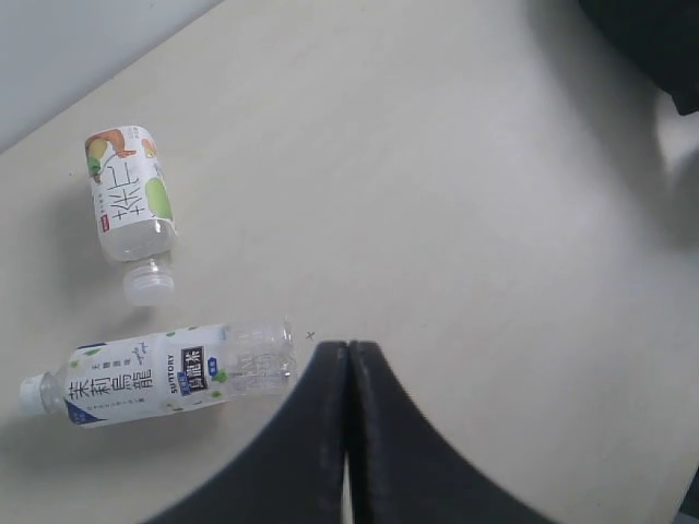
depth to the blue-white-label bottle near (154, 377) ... 40.2 centimetres
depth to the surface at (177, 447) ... 43.8 centimetres
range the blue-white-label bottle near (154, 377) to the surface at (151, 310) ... 10.4 centimetres
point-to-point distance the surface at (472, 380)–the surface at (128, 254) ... 32.8 centimetres
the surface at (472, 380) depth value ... 46.9 centimetres
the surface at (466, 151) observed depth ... 58.7 centimetres
